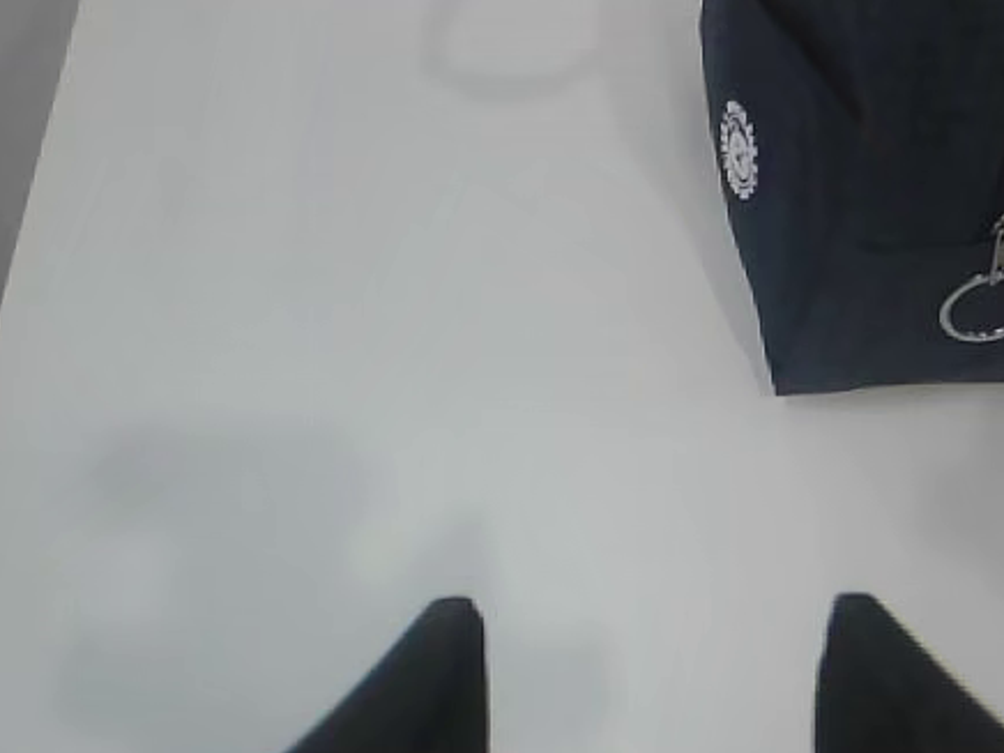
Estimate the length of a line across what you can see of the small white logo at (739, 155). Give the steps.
Real size ≈ 3.4 cm
Edges: (735, 101), (743, 198)
Size in pixels = √((743 − 735)² + (198 − 101)²) = 97 px
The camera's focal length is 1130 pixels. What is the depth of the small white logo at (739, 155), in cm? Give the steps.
Depth = focal length × real size ÷ size in pixels = 1130 × 3.4 ÷ 97 = 39.6 cm
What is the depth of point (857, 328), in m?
0.368
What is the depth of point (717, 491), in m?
0.391
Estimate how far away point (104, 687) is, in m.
0.369
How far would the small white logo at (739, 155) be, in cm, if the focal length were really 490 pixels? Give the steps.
Depth = focal length × real size ÷ size in pixels = 490 × 3.4 ÷ 97 = 17.2 cm
